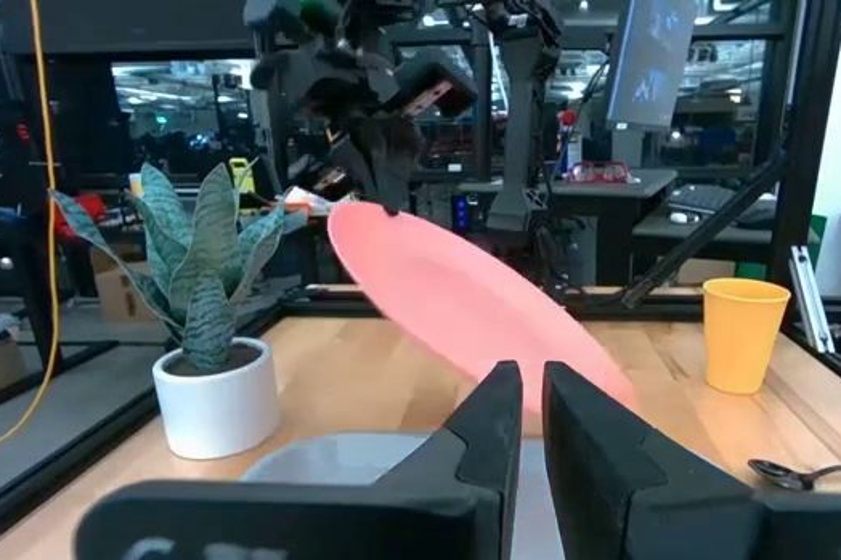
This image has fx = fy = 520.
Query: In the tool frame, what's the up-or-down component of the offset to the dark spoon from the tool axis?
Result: 215 millimeters down
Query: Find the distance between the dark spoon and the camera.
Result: 399 millimeters
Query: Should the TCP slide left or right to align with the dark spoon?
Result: right
